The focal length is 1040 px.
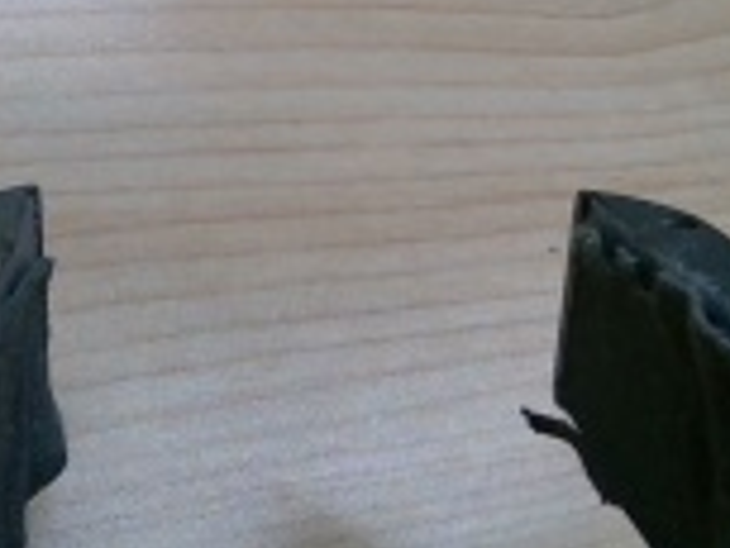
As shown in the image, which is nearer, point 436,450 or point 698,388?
point 698,388

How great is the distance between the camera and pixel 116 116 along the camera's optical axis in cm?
13.9

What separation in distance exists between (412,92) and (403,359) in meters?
0.050

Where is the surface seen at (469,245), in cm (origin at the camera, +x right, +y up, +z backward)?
(1.4, 0.4, -15.2)

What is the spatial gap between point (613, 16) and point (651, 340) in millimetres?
126

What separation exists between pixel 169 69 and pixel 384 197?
0.119 ft

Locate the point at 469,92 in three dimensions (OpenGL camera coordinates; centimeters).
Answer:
(1.6, 2.9, -17.1)

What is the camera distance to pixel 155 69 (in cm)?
14.7

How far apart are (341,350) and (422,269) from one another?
0.065 feet

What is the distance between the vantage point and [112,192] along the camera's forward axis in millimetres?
132

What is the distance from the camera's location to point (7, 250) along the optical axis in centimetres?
8.3

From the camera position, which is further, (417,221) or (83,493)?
(417,221)

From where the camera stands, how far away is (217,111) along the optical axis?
147mm

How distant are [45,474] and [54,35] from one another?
0.067m

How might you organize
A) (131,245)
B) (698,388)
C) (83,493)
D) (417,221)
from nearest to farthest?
(698,388), (83,493), (131,245), (417,221)

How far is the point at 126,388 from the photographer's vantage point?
0.385 ft

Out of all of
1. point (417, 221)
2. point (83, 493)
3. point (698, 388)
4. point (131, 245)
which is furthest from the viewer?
point (417, 221)

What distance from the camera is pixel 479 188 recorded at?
0.523ft

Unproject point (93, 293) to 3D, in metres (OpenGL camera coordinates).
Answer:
(-0.033, -0.002, -0.123)

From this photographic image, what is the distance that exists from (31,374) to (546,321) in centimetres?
8.2

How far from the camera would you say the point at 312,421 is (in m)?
0.125

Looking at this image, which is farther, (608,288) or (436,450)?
(436,450)

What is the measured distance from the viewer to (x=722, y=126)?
0.193 metres
